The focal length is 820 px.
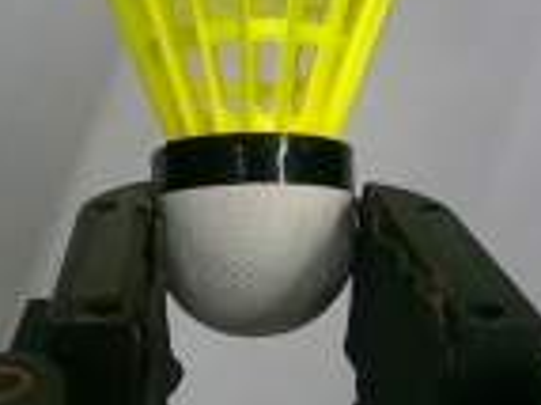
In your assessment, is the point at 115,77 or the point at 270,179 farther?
the point at 115,77

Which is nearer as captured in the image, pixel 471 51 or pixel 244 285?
pixel 244 285

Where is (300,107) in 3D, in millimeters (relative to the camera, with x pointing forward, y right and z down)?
(94, 3, -11)

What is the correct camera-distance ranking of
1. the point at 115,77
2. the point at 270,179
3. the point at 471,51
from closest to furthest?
the point at 270,179 → the point at 115,77 → the point at 471,51

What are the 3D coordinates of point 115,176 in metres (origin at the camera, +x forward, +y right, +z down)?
(0.251, -0.048, -0.008)

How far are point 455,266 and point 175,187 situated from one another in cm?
3.3

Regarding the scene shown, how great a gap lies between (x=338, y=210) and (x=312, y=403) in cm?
16.6

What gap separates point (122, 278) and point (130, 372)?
0.011 meters

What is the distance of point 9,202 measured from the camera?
245 millimetres

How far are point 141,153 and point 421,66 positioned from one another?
0.094 metres

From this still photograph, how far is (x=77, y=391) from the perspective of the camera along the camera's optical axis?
7.4 cm

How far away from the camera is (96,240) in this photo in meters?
0.089

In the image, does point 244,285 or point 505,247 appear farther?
point 505,247

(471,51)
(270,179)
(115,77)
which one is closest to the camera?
(270,179)

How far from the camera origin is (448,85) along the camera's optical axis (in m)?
0.273

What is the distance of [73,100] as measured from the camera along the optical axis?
0.252m

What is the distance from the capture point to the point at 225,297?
3.77 inches

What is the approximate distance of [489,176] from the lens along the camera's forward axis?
27.1cm

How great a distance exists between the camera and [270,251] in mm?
94

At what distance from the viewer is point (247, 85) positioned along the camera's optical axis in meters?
0.091

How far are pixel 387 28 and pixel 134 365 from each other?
216 millimetres

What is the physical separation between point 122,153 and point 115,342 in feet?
0.604

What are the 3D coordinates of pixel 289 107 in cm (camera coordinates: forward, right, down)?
(9.4, 0.2, -1.1)
